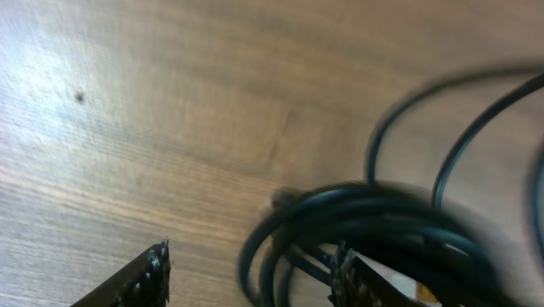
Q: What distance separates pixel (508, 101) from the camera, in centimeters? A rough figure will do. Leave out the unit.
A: 26
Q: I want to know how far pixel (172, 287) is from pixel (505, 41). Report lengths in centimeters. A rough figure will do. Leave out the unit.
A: 30
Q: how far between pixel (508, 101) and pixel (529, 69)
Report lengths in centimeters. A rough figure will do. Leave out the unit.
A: 3
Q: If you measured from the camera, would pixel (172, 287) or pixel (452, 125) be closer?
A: pixel (172, 287)
